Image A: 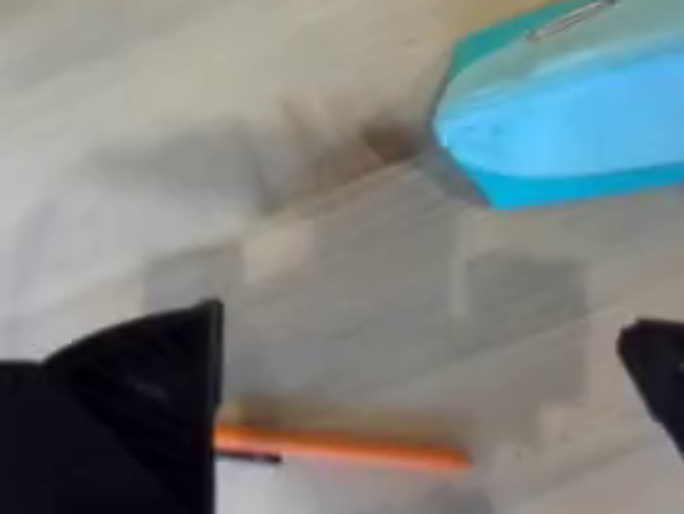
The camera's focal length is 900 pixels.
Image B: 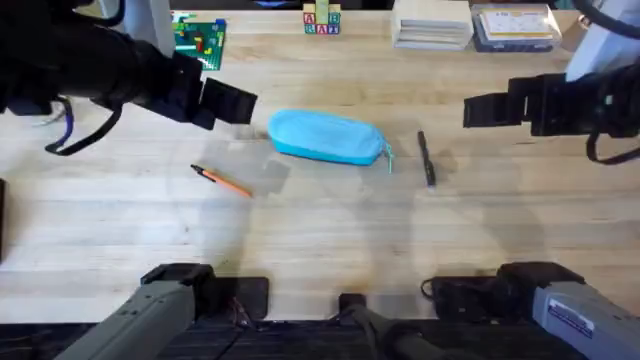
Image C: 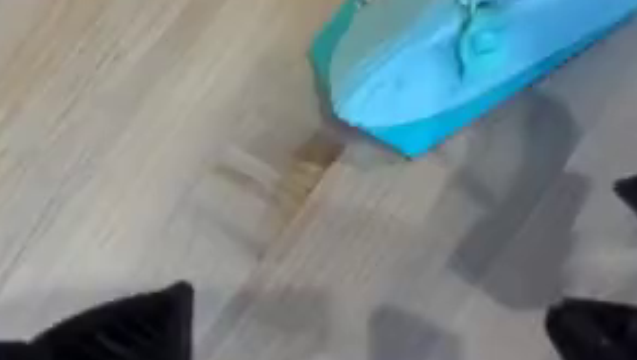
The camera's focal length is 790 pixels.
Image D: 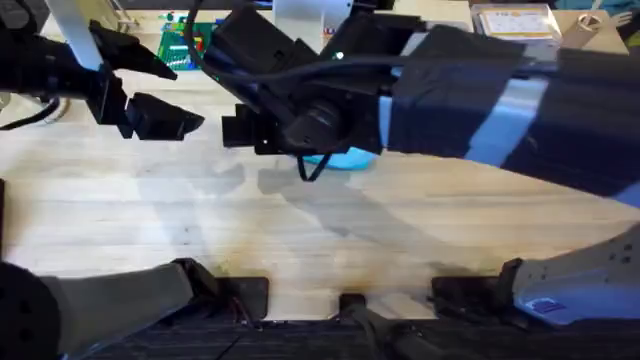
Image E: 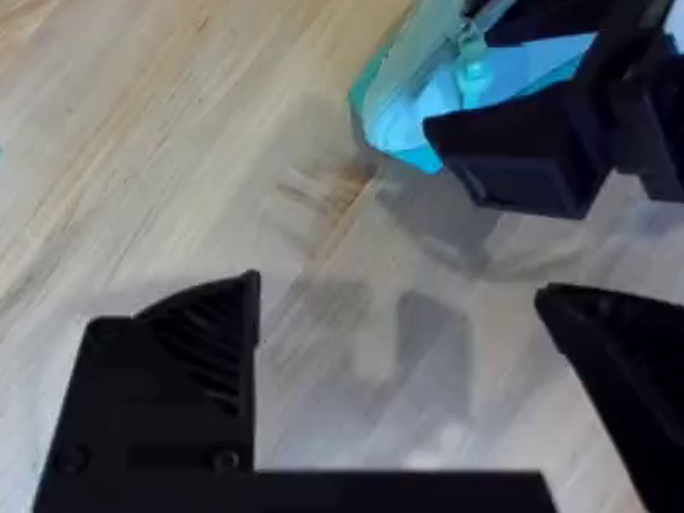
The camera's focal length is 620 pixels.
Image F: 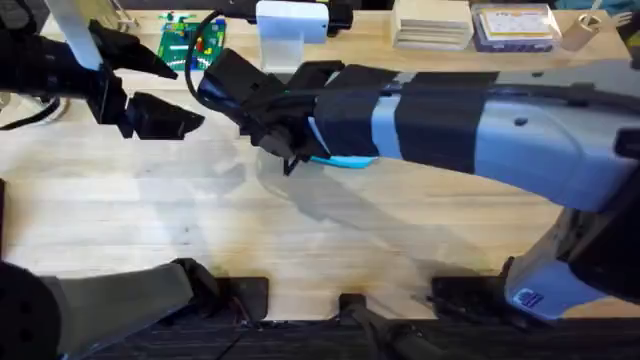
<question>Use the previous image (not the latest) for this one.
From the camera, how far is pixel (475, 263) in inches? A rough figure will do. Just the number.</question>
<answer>16</answer>
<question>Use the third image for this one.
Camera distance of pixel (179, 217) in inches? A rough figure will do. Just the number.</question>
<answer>15</answer>
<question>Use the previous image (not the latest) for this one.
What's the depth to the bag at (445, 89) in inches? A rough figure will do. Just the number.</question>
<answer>13</answer>
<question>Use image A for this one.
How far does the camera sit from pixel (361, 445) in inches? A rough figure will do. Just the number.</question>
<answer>16</answer>
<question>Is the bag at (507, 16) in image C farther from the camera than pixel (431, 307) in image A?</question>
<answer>no</answer>
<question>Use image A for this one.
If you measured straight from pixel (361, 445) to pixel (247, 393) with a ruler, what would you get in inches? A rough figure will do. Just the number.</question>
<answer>2</answer>
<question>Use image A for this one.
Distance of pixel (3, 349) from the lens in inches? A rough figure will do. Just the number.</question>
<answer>15</answer>
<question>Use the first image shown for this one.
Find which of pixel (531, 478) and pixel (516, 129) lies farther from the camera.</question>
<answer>pixel (531, 478)</answer>
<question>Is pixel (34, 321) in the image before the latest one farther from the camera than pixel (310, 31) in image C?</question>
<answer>no</answer>
